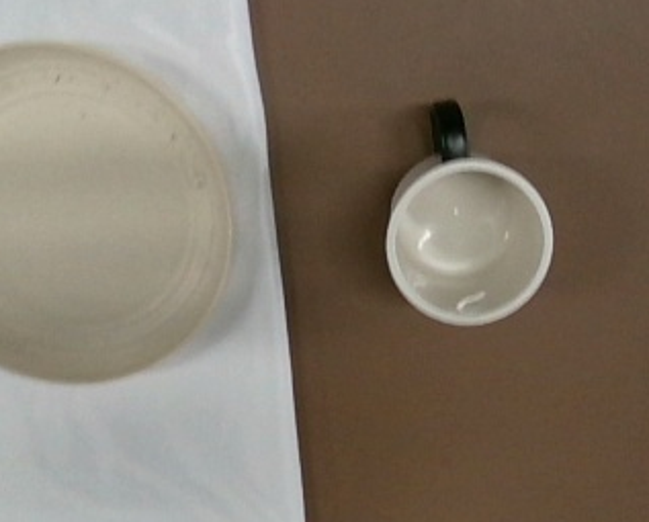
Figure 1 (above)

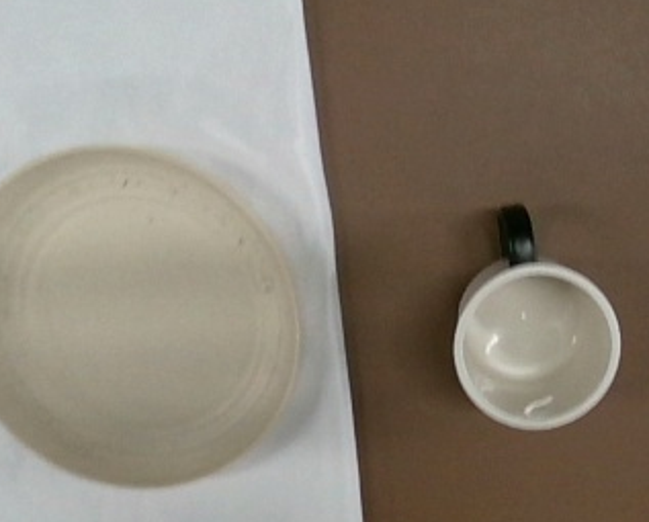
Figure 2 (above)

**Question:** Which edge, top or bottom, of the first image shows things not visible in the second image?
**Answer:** bottom

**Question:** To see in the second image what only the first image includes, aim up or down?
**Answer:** down

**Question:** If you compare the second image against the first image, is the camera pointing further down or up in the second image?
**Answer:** up

